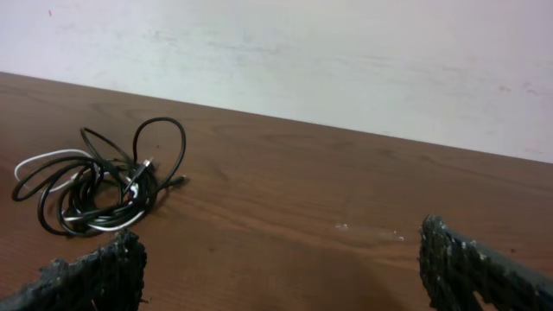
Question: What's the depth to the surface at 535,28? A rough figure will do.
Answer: about 0.45 meters

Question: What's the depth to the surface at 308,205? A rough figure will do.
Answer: about 0.38 meters

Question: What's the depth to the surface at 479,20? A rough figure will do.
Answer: about 0.46 meters

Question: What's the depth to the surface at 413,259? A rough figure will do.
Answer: about 0.31 meters

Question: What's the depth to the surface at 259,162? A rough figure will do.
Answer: about 0.46 meters

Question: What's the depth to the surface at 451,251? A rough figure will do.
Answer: about 0.08 meters

